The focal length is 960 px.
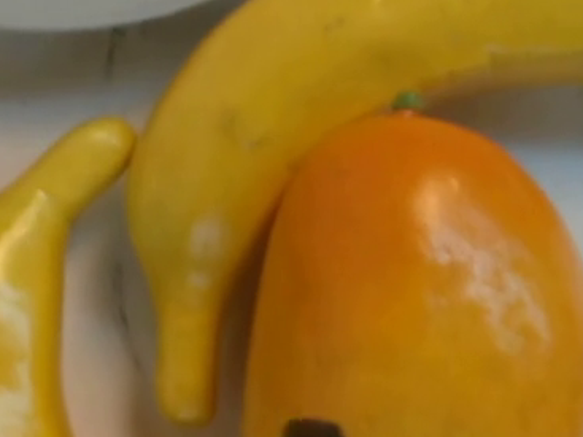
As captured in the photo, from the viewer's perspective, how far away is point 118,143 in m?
0.186

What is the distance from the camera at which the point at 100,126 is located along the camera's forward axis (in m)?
0.187

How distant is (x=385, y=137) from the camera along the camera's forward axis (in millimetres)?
162

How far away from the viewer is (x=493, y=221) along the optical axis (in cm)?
15.3

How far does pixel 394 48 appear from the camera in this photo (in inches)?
6.76

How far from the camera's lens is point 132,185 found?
181 millimetres

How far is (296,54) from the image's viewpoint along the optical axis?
17.2 cm

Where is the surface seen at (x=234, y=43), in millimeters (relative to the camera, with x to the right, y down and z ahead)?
(-10, -31, 176)

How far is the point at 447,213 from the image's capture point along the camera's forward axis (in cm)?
15.2

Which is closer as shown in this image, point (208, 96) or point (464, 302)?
point (464, 302)

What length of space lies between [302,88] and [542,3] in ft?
0.141

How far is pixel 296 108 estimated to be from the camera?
0.172 m

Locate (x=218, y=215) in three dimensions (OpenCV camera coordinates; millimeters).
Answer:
(-13, -1, 175)

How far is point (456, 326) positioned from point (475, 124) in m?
0.061

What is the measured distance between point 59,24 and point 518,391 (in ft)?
0.357

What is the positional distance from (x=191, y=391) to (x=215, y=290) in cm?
2.0

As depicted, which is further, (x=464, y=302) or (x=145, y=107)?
(x=145, y=107)

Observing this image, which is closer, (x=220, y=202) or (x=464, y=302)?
(x=464, y=302)

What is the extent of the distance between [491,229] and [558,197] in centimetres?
4.8

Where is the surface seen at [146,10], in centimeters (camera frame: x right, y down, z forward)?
(-2.8, -4.0, 18.7)

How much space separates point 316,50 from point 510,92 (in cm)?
4.6
